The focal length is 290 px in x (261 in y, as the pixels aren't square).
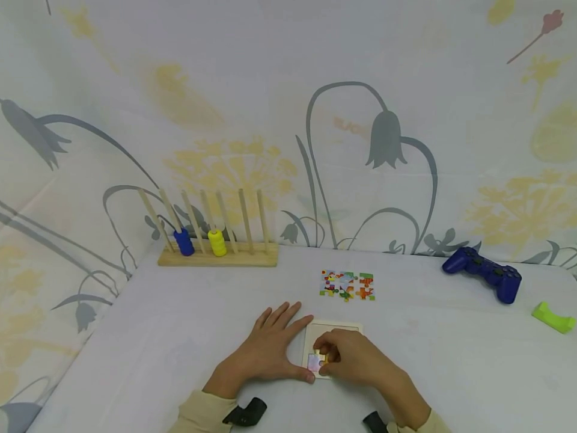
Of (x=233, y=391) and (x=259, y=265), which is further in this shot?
(x=259, y=265)

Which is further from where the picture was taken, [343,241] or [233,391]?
[343,241]

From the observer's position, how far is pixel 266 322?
0.549 meters

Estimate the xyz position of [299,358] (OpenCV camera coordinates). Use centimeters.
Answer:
(1.9, 27.8, 51.4)

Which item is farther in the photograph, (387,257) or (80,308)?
(387,257)

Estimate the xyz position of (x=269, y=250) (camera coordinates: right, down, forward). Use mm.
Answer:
(-42, 87, 680)

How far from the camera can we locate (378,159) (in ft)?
1.547

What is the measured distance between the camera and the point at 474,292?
585 mm

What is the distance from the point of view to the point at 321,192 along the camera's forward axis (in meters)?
0.564

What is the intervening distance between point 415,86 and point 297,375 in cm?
51.9

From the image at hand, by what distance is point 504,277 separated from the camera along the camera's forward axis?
0.565 meters

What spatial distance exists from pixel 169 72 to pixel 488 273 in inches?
27.54

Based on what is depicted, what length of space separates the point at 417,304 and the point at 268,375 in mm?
325

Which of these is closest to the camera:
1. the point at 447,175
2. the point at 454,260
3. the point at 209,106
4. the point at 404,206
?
the point at 209,106

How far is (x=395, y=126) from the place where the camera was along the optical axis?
422mm

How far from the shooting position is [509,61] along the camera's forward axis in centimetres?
34.1

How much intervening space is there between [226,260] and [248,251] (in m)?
0.054

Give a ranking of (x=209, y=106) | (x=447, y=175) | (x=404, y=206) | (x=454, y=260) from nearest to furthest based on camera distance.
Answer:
1. (x=209, y=106)
2. (x=447, y=175)
3. (x=404, y=206)
4. (x=454, y=260)

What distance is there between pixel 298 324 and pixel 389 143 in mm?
393

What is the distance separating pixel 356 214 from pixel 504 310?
0.370m

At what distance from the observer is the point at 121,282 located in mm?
630

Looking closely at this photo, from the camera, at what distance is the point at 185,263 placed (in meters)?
0.682

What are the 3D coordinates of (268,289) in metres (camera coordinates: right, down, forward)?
(-0.041, 0.172, 0.627)
